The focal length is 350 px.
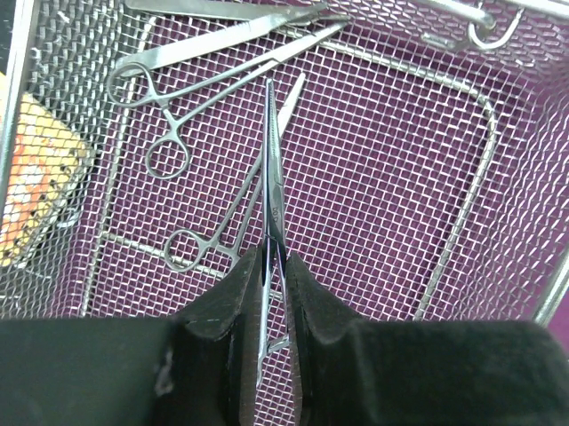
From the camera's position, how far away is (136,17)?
200 mm

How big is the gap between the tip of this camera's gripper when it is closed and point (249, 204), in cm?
6.9

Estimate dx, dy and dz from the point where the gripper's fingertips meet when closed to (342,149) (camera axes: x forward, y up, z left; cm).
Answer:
(5.1, 5.7, -3.9)

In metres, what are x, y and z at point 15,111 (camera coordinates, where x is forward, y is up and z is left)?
(0.153, 0.046, 0.116)

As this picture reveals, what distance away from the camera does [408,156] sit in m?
0.199

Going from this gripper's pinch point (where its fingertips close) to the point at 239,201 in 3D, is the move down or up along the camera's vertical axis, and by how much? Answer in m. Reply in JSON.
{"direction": "up", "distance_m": 0.027}

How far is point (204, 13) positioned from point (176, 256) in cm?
14.6

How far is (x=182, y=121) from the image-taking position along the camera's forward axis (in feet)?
0.673

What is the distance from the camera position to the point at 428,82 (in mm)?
192

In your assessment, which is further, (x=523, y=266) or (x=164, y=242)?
(x=164, y=242)

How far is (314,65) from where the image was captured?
0.195 meters

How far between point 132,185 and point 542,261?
223 mm

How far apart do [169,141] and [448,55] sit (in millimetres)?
166

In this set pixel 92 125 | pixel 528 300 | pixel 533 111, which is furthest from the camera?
pixel 92 125

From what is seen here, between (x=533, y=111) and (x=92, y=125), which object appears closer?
(x=533, y=111)

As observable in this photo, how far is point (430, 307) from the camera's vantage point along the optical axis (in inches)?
8.42

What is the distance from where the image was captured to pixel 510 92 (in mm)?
185

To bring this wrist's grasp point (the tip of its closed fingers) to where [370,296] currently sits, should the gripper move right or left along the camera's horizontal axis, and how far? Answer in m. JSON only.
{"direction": "right", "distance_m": 0.059}

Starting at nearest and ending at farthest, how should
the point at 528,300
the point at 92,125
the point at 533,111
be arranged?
the point at 528,300 < the point at 533,111 < the point at 92,125

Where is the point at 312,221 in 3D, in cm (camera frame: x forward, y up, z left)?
(21.0, -0.4, -2.1)

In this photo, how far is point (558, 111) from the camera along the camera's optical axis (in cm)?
16.9

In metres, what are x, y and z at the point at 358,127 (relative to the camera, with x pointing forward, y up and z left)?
(0.197, 0.050, -0.046)

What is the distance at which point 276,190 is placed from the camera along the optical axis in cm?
14.0

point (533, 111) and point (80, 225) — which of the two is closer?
point (533, 111)

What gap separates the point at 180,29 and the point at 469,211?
19.7 centimetres

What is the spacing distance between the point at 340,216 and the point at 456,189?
0.068 metres

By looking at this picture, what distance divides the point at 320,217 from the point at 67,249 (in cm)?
17.1
